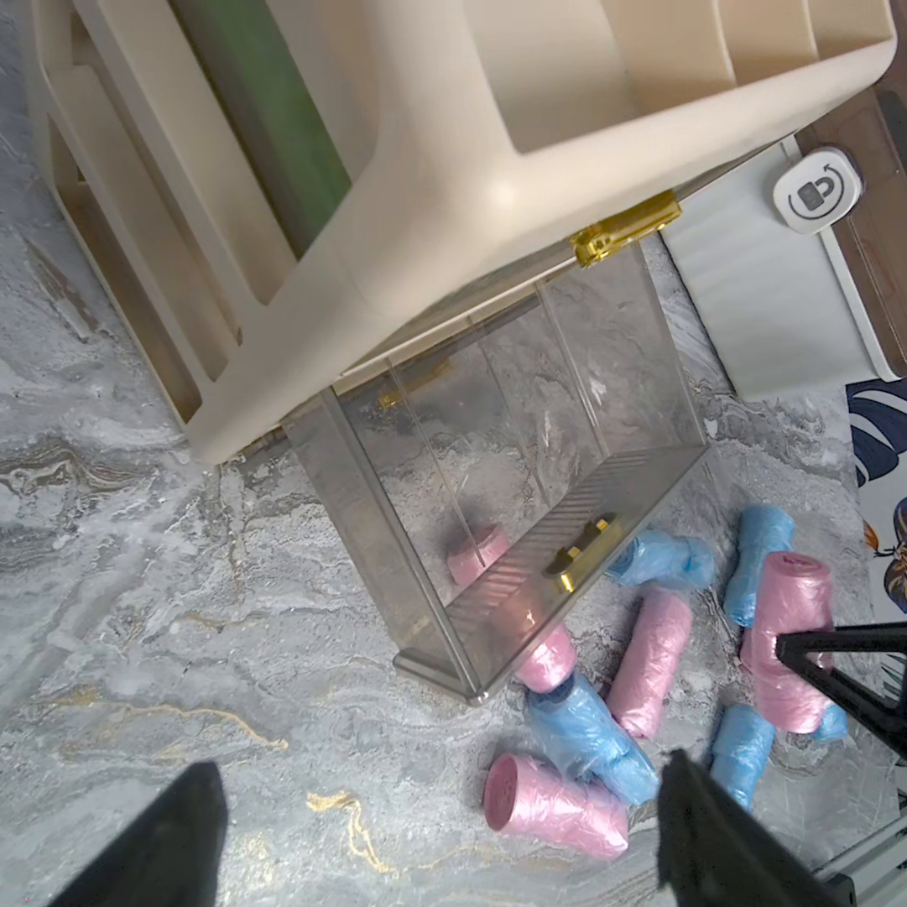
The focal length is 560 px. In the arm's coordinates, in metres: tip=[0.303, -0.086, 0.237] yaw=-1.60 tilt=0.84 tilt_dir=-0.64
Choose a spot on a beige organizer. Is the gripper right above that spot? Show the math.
Beige organizer: at (450, 78)
Spot straight below the gripper: (203, 659)
Error right in the picture ~ -0.018 m (measured in the arm's xy plane; from this camera angle, the point appears right of the landing spot)
Error up in the picture ~ 0.098 m
Picture right, in the arm's axes = (cos(yaw), sin(yaw)) = (cos(-1.60), sin(-1.60)) = (-0.029, -1.000)
Picture up, in the arm's axes = (-sin(yaw), cos(yaw)) = (1.000, -0.029)
Move = error right * picture right + error up * picture up = -0.018 * (-0.029, -1.000) + 0.098 * (1.000, -0.029) = (0.099, 0.015) m
Goal = tip + move = (0.303, -0.086) + (0.099, 0.015) = (0.402, -0.071) m
Distance to move = sqrt(0.099**2 + 0.015**2) = 0.100 m
Lined up (within 0.02 m)? 0.100 >= 0.02, so no
